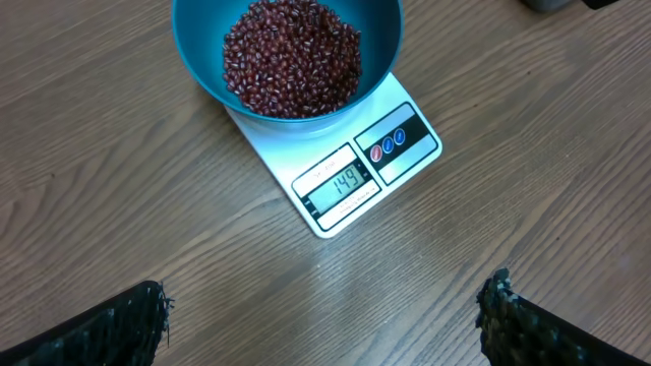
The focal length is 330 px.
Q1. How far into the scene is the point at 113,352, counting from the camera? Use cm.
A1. ~7.5 centimetres

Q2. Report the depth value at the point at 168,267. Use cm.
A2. ~29.6 centimetres

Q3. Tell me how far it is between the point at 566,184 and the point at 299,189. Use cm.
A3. ~27.8 centimetres

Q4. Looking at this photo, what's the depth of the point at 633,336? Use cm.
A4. ~31.9 centimetres

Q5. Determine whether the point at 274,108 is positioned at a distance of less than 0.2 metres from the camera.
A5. no

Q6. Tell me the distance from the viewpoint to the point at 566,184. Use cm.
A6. ~34.1 centimetres

